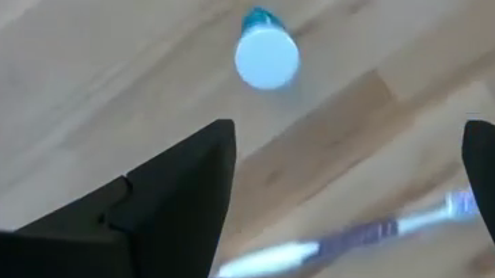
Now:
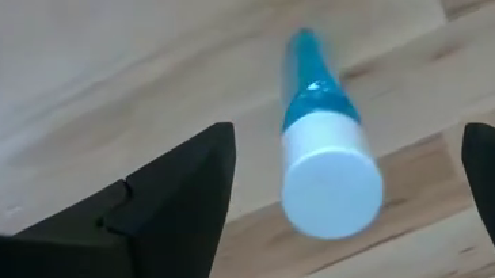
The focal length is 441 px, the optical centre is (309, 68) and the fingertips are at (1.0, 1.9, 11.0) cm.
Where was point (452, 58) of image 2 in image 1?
[366, 10]
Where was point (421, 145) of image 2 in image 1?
[360, 82]
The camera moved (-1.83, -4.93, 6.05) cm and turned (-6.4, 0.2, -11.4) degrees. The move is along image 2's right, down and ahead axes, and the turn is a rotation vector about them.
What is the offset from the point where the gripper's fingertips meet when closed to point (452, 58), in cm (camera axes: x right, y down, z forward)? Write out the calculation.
Same point in image 1: (366, 10)
Lens distortion: small
With the camera's turn undone = (366, 10) rotated by (6.4, -0.2, 11.4) degrees = (381, -28)
Disparity in y = -28 - 58 = -86 px
Pixels from centre = -28 - 68 = -96 px
Depth = (focal length · move down - pixels from centre · move ahead) / disparity = (441 · (-4.93) - (-96) · 6.05) / (-86) = (-2174.13 - (-580.8)) / (-86) = -1593.33 / (-86) = 18.5 cm
Right of the camera = (x - centre x) · depth / focal length = (452 - 309) · 18.5 / 441 = 6.0 cm
Down from the camera = (y - centre y) · depth / focal length = (58 - 68) · 18.5 / 441 = -0.4 cm
From the fingertips = (right, down, depth) - fingertips = (6.0, -0.4, 18.5) - (1.0, 1.9, 11.0) = (5.0, -2.3, 7.5) cm
Would the fingertips close on that exact spot? no
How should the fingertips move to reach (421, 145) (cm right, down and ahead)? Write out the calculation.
Same point in image 1: (360, 82)
Lens distortion: small
With the camera's turn undone = (360, 82) rotated by (6.4, -0.2, 11.4) degrees = (360, 43)
Disparity in y = 43 - 145 = -102 px
Pixels from centre = 43 - 68 = -25 px
Depth = (focal length · move down - pixels from centre · move ahead) / disparity = (441 · (-4.93) - (-25) · 6.05) / (-102) = (-2174.13 - (-151.25)) / (-102) = -2022.88 / (-102) = 19.8 cm
Right of the camera = (x - centre x) · depth / focal length = (421 - 309) · 19.8 / 441 = 5.0 cm
Down from the camera = (y - centre y) · depth / focal length = (145 - 68) · 19.8 / 441 = 3.5 cm
From the fingertips = (right, down, depth) - fingertips = (5.0, 3.5, 19.8) - (1.0, 1.9, 11.0) = (4.0, 1.6, 8.8) cm
Would the fingertips close on that exact spot? no
